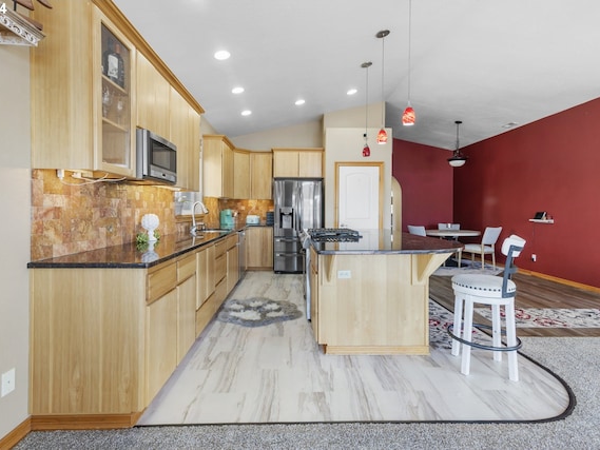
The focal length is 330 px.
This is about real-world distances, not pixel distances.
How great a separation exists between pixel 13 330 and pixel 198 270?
4.13 feet

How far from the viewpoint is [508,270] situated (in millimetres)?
2263

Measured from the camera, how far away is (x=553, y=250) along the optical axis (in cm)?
566

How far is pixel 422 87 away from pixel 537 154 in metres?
2.49

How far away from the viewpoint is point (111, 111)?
199 centimetres

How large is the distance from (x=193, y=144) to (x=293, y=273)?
335 centimetres

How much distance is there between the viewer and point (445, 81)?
521 centimetres

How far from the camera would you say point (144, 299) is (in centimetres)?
174

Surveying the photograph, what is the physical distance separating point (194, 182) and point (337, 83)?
113 inches

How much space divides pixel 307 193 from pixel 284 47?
2.92m

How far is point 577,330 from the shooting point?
10.8ft

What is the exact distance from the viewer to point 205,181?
538 cm

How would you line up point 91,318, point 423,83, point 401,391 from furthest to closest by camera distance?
point 423,83 → point 401,391 → point 91,318

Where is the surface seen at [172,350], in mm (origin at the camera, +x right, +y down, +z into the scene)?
(-826, 811, 2137)

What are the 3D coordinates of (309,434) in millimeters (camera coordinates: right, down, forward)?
(48, 1086, 1719)

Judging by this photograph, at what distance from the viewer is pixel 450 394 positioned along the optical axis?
6.93 ft

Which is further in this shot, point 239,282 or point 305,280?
point 239,282

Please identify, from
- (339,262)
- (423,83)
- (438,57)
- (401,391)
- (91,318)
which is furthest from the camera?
(423,83)

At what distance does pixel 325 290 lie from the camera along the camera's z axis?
2.67 metres

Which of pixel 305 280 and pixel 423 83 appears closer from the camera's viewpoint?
pixel 305 280

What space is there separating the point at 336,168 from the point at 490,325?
367cm

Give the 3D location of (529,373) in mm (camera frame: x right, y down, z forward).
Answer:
(1653, 1070, 2410)
